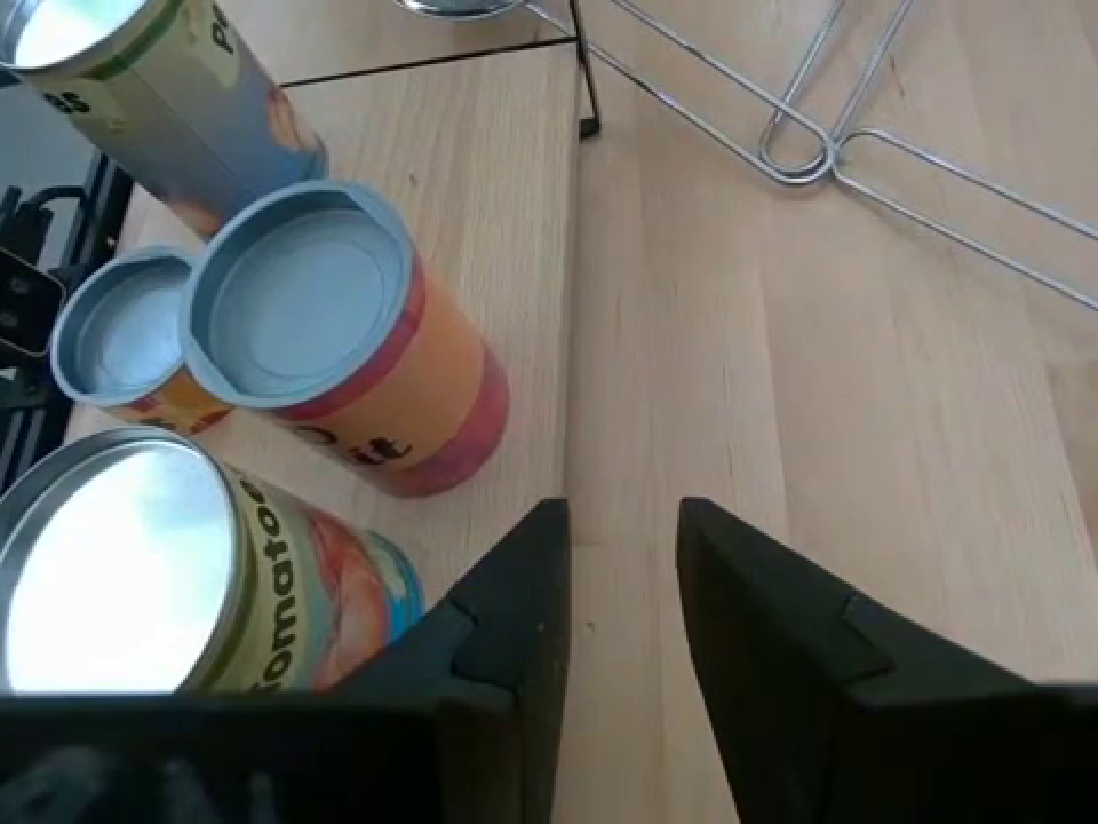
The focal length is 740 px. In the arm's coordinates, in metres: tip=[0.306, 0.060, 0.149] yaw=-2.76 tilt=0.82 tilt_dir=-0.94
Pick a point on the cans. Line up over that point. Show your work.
Cans: pixel (328, 333)
Going straight down, the gripper lands at: (716, 658)
Gap right in the image: about -0.079 m
Gap up in the image: about 0.064 m
Image right, in the arm's axes = (cos(yaw), sin(yaw)) = (cos(-2.76), sin(-2.76)) = (-0.928, -0.372)
Image up, in the arm's axes = (-sin(yaw), cos(yaw)) = (0.372, -0.928)
Move = gap right * image right + gap up * image up = -0.079 * (-0.928, -0.372) + 0.064 * (0.372, -0.928) = (0.097, -0.030) m
New position = tip + move = (0.306, 0.060) + (0.097, -0.030) = (0.403, 0.030) m
Length of the move = sqrt(0.097^2 + (-0.030)^2) = 0.102 m
Lined up already (within 0.02 m)? 0.102 >= 0.02, so no
